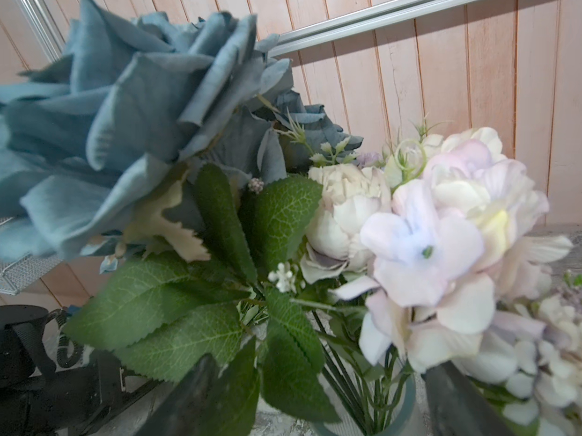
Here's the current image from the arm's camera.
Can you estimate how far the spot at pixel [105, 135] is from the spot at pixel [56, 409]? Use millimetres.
420
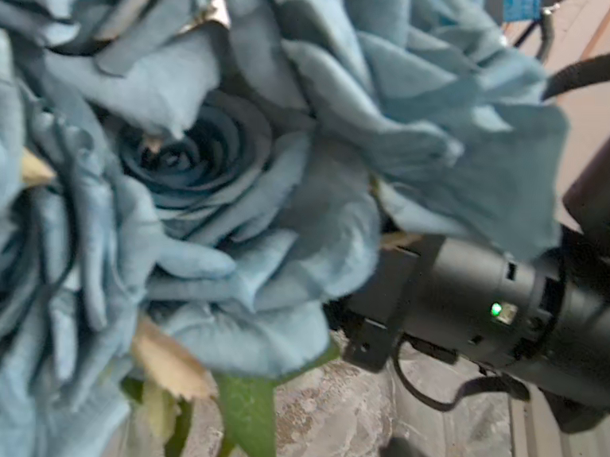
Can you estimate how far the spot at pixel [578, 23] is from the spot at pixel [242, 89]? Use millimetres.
575
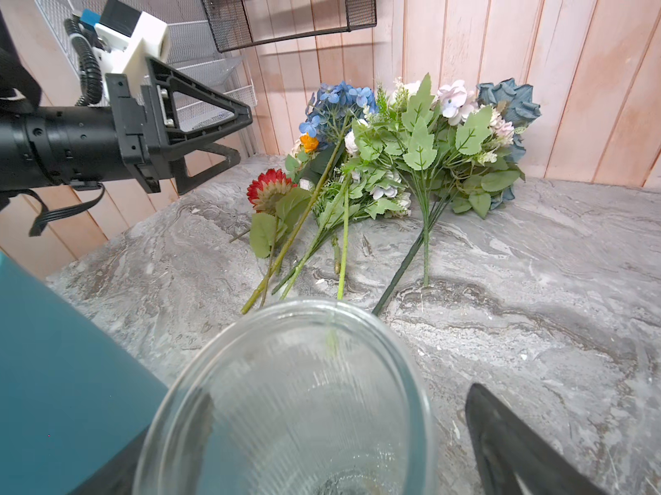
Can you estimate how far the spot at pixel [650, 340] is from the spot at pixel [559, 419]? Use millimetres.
130
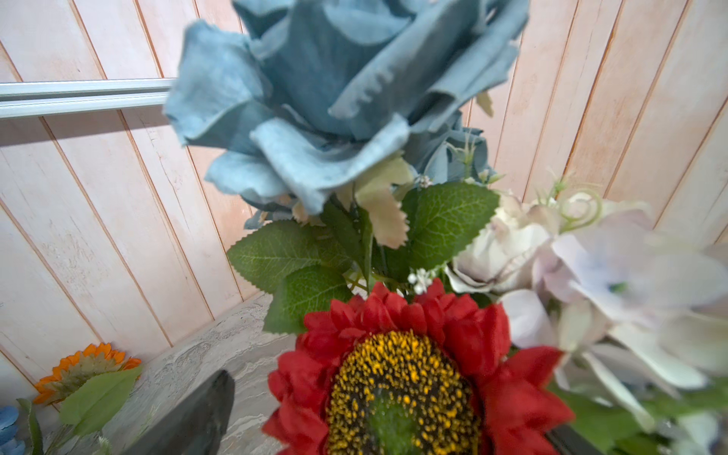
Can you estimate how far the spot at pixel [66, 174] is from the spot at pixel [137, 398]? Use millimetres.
310
